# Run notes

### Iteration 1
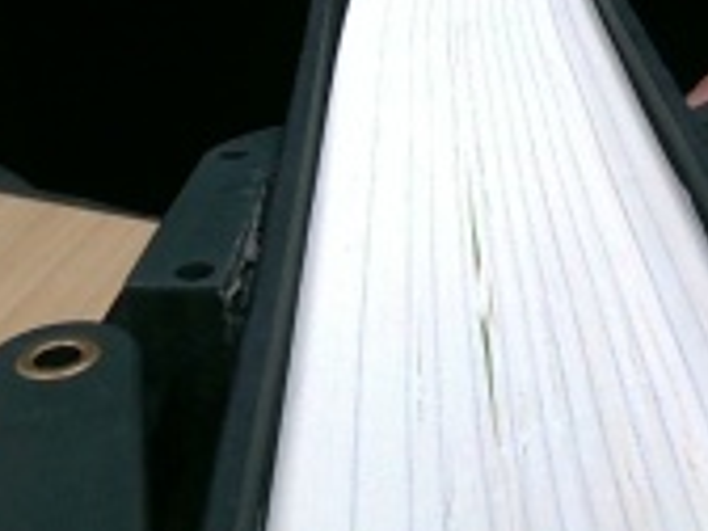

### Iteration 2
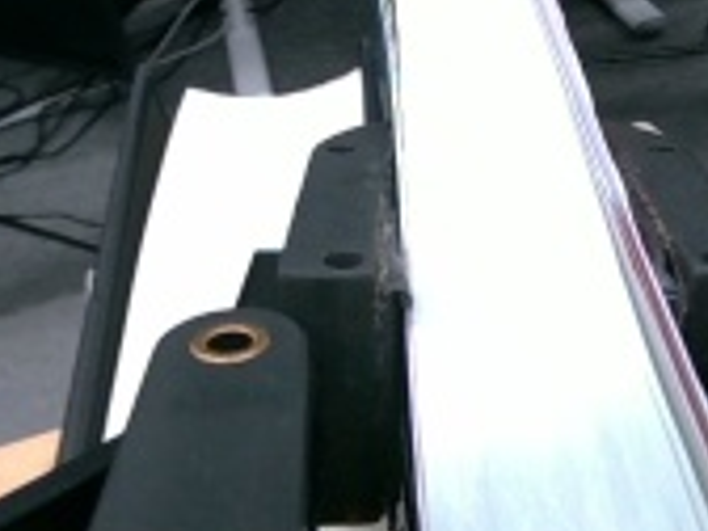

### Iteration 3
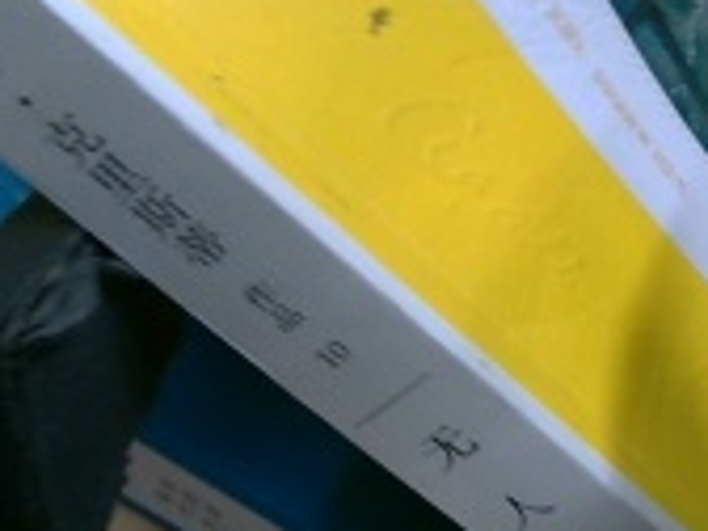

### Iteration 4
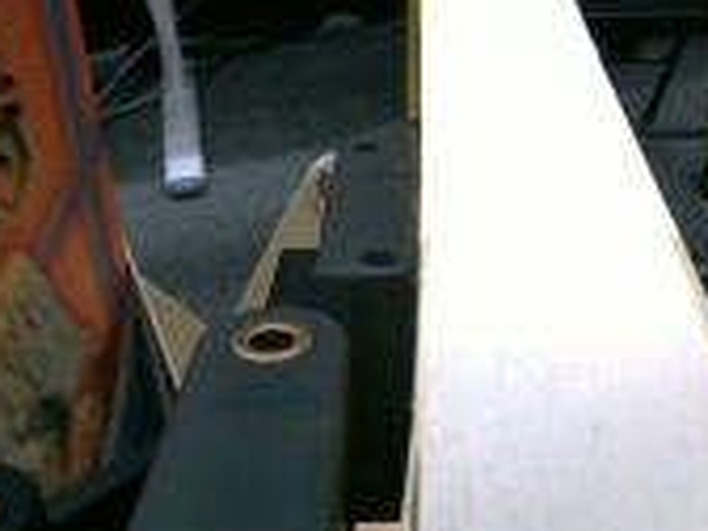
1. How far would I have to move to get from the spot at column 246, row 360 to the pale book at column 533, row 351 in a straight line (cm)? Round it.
2 cm.
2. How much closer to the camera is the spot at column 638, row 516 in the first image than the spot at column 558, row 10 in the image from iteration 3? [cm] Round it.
5 cm.
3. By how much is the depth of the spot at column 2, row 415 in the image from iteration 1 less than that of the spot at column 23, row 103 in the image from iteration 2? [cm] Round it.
173 cm.
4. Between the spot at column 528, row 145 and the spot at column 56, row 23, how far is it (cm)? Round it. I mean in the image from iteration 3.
5 cm.
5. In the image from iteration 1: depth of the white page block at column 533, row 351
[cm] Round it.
8 cm.
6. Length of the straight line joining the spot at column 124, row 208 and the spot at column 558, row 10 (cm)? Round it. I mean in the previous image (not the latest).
6 cm.
